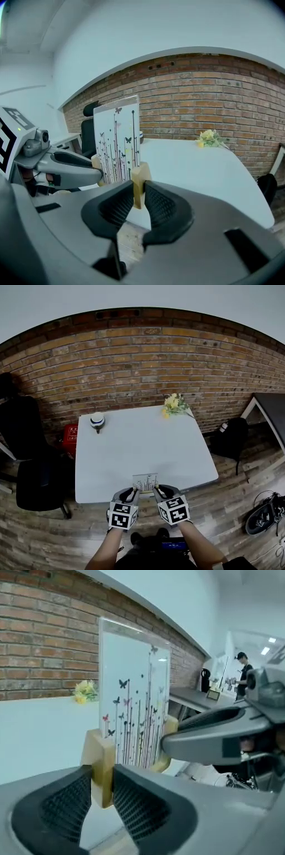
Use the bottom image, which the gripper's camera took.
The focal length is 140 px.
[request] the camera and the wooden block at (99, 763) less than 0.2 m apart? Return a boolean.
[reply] true
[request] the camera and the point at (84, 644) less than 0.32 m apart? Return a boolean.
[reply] false
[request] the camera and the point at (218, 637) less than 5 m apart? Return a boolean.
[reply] true
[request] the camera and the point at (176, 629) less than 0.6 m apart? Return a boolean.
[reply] false
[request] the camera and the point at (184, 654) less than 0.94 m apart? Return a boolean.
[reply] false
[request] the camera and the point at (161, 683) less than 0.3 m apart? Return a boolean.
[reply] true
